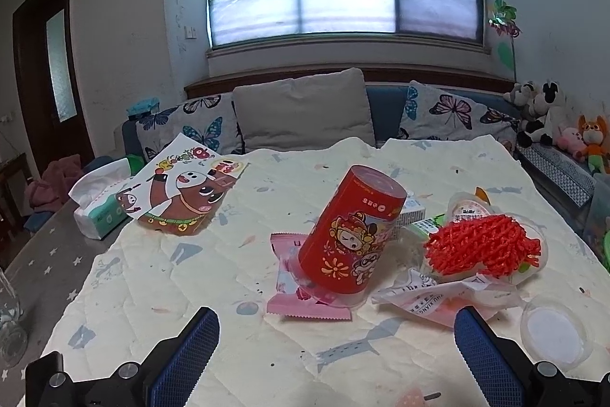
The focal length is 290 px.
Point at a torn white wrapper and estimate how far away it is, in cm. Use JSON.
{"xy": [439, 296], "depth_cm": 22.6}
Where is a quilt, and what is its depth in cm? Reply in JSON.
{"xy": [288, 402], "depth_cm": 20.6}
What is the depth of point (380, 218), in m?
0.24
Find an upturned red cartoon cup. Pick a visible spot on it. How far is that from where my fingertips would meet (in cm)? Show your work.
Where the fingertips would meet: at (333, 303), depth: about 13.1 cm
Upturned red cartoon cup: at (354, 232), depth: about 24.4 cm
Forward = object depth - fingertip depth = 24.4 - 13.1 = 11.3 cm
Right of the fingertips: about 1.7 cm
Down from the fingertips: about -3.0 cm
Straight-line distance = sqrt(forward^2 + right^2 + down^2) = sqrt(11.3^2 + 1.7^2 + (-3.0)^2) = 11.8 cm
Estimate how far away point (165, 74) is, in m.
1.26
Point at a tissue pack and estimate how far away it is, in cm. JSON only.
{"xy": [99, 204], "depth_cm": 40.6}
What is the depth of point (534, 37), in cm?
110.0
